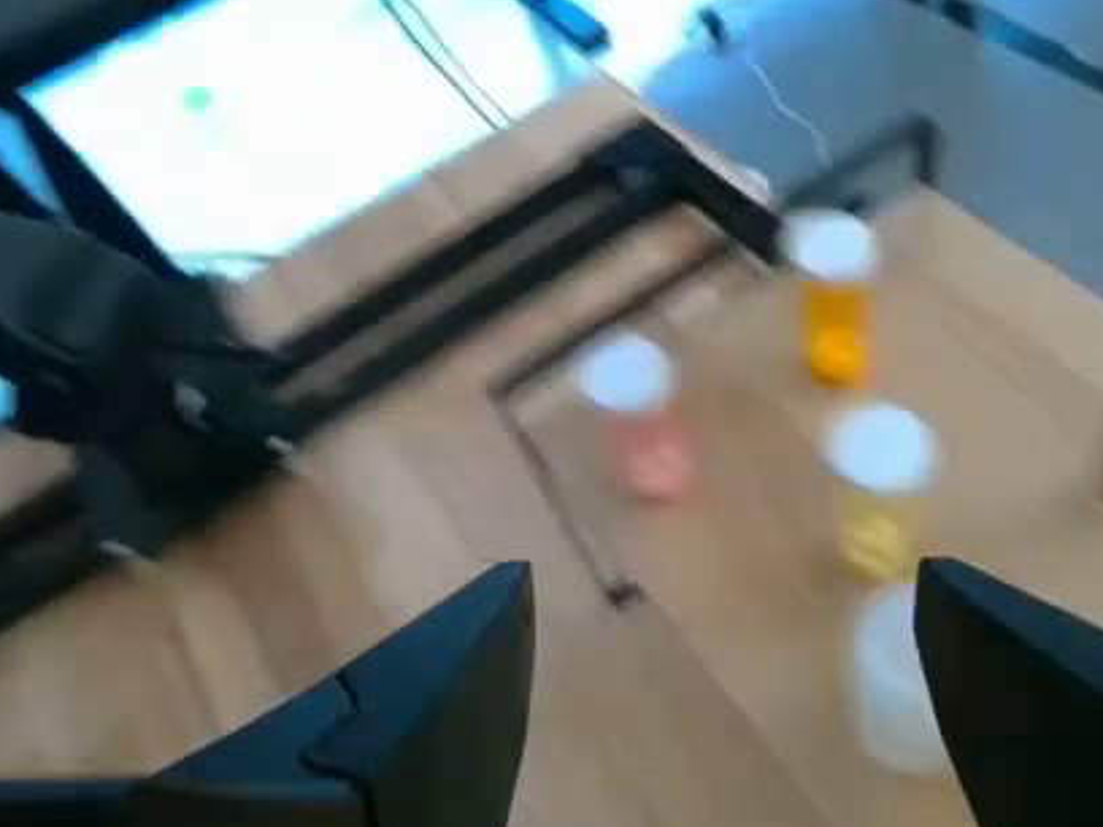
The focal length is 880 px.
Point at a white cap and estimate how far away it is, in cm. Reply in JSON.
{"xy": [882, 444], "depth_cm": 22.8}
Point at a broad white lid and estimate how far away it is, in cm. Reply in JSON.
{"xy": [623, 374], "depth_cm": 25.8}
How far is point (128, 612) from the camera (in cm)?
49.8
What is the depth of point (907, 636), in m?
0.20
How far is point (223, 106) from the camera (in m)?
2.39
